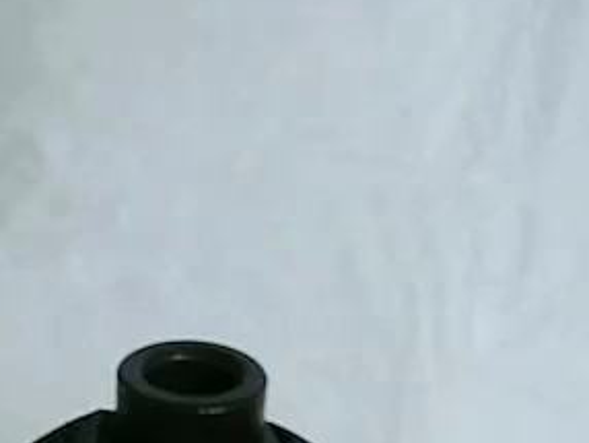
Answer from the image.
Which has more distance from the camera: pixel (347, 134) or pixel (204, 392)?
pixel (347, 134)
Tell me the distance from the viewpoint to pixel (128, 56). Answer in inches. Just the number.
8.6
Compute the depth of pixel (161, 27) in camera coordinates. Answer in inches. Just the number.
8.6
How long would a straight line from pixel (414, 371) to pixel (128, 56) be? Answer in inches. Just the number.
4.1
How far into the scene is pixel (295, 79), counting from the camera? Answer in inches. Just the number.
8.7
